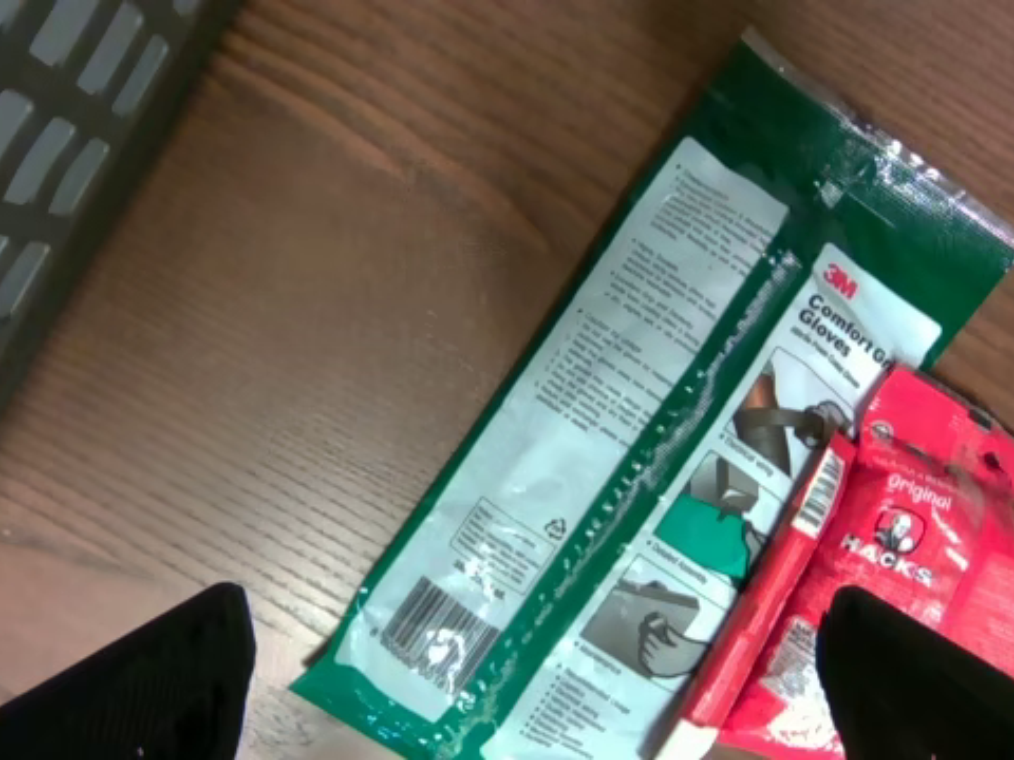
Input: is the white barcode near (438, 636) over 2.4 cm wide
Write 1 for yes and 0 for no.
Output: 1
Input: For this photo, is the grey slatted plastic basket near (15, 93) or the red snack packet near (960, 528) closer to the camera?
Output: grey slatted plastic basket
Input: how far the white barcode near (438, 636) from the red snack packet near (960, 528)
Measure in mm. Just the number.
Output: 196
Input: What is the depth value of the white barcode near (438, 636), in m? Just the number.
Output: 0.258
